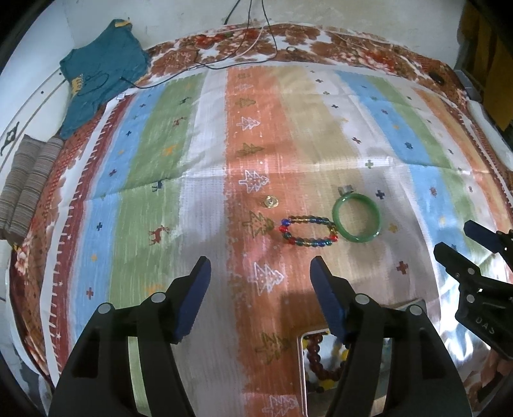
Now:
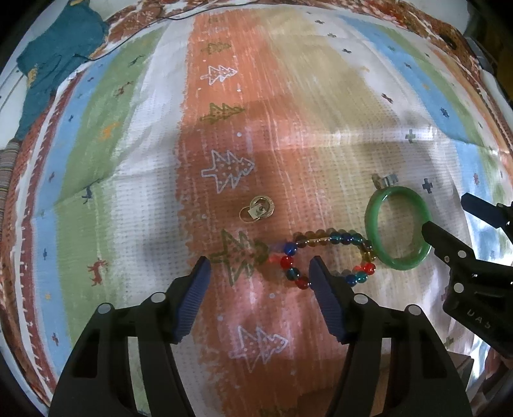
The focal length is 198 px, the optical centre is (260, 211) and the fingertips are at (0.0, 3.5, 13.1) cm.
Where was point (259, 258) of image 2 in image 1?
[268, 227]
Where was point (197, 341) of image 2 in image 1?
[229, 268]
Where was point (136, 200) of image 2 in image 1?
[197, 191]
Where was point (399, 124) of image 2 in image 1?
[361, 157]
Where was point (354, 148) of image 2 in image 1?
[328, 172]
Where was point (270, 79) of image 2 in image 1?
[280, 129]
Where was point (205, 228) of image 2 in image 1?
[240, 210]
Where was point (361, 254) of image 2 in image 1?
[329, 230]
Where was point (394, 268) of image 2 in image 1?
[352, 241]
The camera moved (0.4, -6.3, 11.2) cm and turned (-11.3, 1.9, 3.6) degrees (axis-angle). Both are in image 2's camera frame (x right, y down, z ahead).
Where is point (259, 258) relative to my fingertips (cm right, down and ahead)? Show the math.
In image 1: (268, 227)
Lens distortion: small
Without the rotation = (268, 227) rotated by (11.3, -1.9, -3.6) degrees = (261, 188)
Shift in y = 188 - 258 = -70 px
Pixels from centre = 188 - 211 = -23 px
Depth = (focal length * move down - pixels from centre * move ahead) / shift = (198 * (-6.3) - (-23) * 11.2) / (-70) = (-1247.4 - (-257.6)) / (-70) = -989.8 / (-70) = 14.1 cm
Right of the camera = (x - centre x) * depth / focal length = (259 - 260) * 14.1 / 198 = -0.1 cm
Down from the camera = (y - centre y) * depth / focal length = (258 - 211) * 14.1 / 198 = 3.3 cm
Offset = (right, down, depth) - fingertips = (-0.1, 3.3, 14.1) - (0.0, 3.5, 13.1) = (-0.1, -0.2, 1.0) cm
Would closing now pinch that exact spot? maybe
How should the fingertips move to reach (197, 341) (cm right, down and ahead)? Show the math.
In image 1: (229, 268)
Lens distortion: too large to triangulate
Depth ~ 11.1 cm
Right of the camera ~ -4.4 cm
Down from the camera ~ 9.1 cm
Offset = (right, down, depth) - fingertips = (-4.4, 9.1, 11.1) - (0.0, 3.5, 13.1) = (-4.4, 5.6, -2.0) cm
Would closing now pinch that exact spot? no
